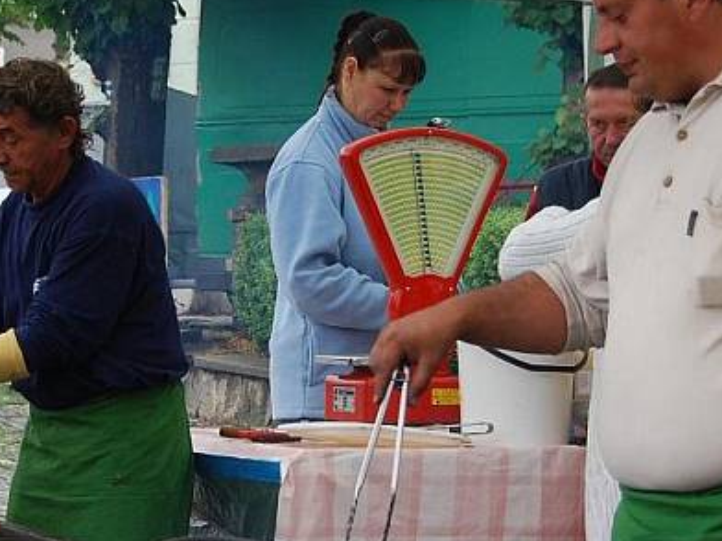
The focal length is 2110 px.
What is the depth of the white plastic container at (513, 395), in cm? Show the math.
Edge pixels: (457, 361), (585, 361)
True size ≈ 33.0 cm
Size in pixels = 585 - 457 = 128 px
Depth = focal length · true size / size in pixels = 2110 · 33.0 / 128 = 544.0 cm
